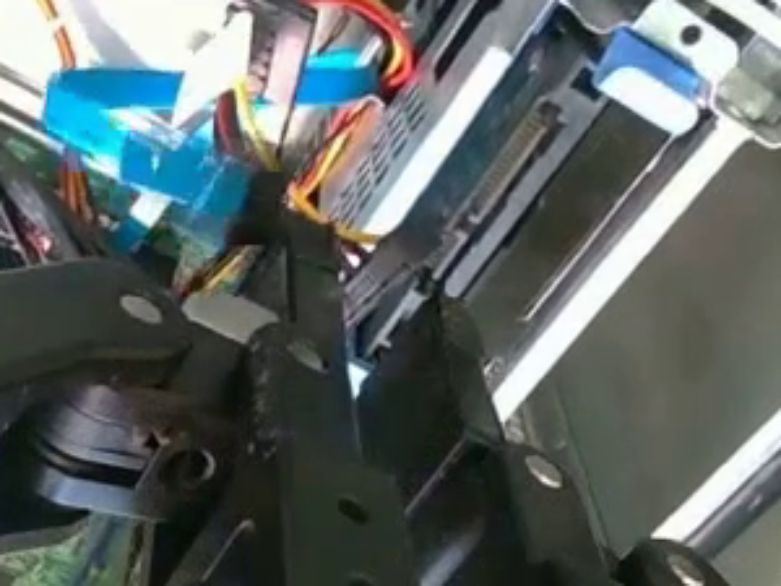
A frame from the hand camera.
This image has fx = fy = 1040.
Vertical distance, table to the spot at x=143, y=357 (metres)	0.230
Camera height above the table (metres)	0.322
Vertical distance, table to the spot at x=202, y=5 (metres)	0.000
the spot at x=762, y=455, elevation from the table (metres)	0.167
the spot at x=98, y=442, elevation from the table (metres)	0.236
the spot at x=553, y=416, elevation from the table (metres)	0.066
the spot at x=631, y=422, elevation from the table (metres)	0.095
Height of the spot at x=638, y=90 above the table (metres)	0.163
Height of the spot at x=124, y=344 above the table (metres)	0.231
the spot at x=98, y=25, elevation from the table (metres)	0.000
